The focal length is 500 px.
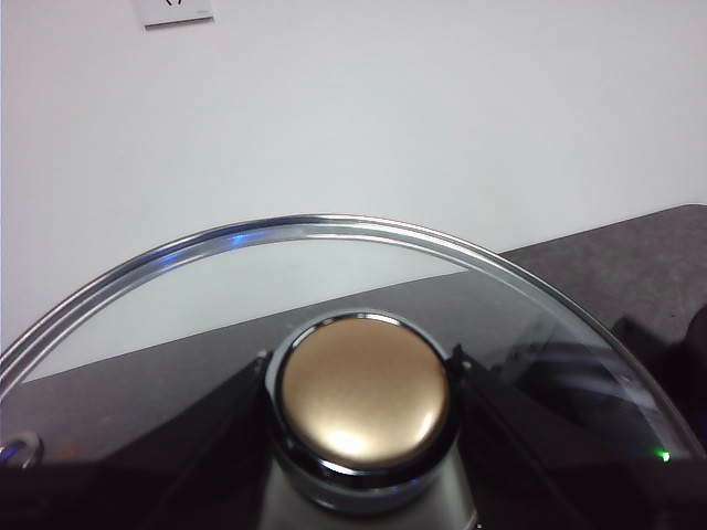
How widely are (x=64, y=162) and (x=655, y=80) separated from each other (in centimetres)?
97.0

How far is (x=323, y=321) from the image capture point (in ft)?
0.382

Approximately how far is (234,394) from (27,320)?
81.3cm

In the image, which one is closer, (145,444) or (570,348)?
(145,444)

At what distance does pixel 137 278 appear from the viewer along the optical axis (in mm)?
201

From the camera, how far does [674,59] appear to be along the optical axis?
890 mm

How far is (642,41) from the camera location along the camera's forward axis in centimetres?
85.7

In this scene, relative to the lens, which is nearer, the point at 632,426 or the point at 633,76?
the point at 632,426

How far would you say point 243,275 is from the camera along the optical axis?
2.281 feet

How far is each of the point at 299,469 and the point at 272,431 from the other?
1.0 cm

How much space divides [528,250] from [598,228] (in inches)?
6.46

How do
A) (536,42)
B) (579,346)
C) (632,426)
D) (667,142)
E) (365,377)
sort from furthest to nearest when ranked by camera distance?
(667,142)
(536,42)
(579,346)
(632,426)
(365,377)

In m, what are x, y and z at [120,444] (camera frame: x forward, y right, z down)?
(0.586, -0.280, 0.208)

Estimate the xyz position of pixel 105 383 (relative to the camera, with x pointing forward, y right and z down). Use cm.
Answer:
(65.2, -33.2, 15.3)

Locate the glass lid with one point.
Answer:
(333, 231)

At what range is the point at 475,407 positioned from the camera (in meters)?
0.101

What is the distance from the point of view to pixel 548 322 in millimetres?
198

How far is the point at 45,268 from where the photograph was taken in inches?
28.86
